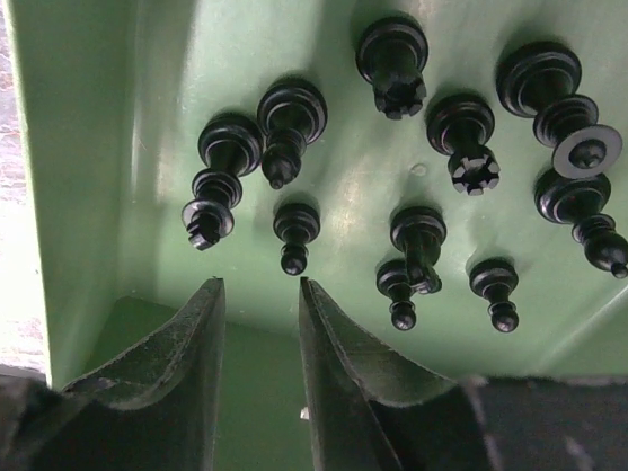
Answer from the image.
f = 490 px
### What is the range offset of the point at [294, 225] behind the point at [171, 58], in meters?
0.030 meters.

### What is the range offset of the point at [196, 162] behind the point at [556, 41], in meters?
0.028 meters.

### What is the range offset of the point at [598, 207] behind the point at [326, 447], in meters?
0.058 meters.

### Taking depth into account, what's the distance between the point at [294, 225] and the black pawn @ [295, 236], in meters?
0.003 meters.

